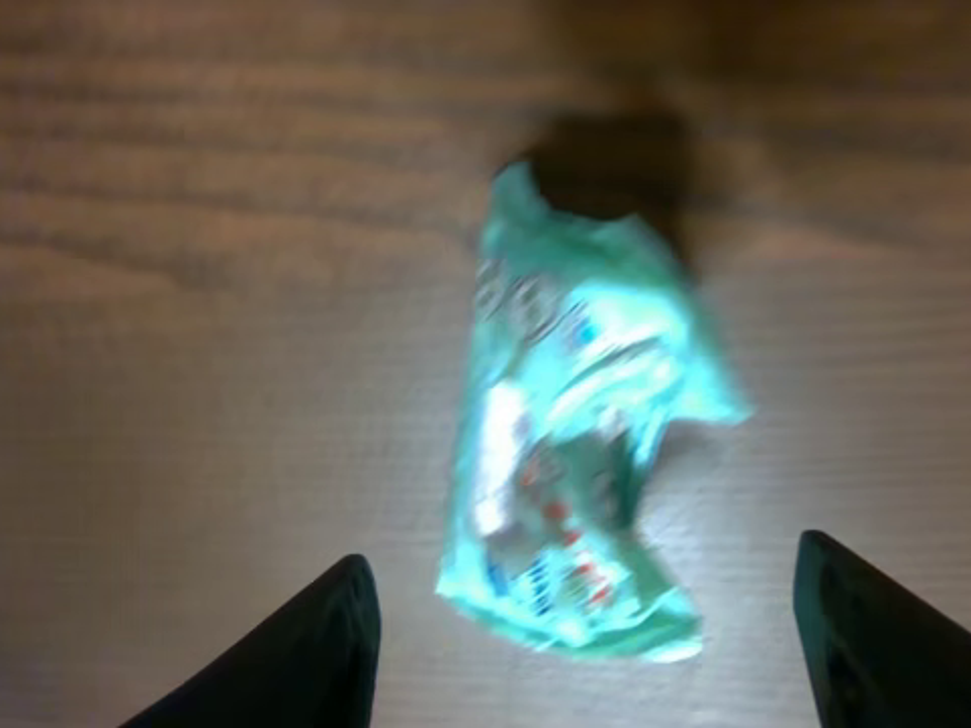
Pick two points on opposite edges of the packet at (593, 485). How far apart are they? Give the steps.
Physical size ≈ 10.4 cm
Edge pixels: (572, 656), (628, 217)
Apparent size = √((628 - 572)² + (656 - 217)²) = 443 px
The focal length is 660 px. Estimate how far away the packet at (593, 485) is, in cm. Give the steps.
Distance from the camera = focal length · physical size / apparent size = 660 · 10.4 / 443 = 15.5 cm
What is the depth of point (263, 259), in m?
0.172
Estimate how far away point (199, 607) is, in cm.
21.4
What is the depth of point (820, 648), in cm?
8.6
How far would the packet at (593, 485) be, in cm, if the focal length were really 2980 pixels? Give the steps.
Distance from the camera = focal length · physical size / apparent size = 2980 · 10.4 / 443 = 70.0 cm
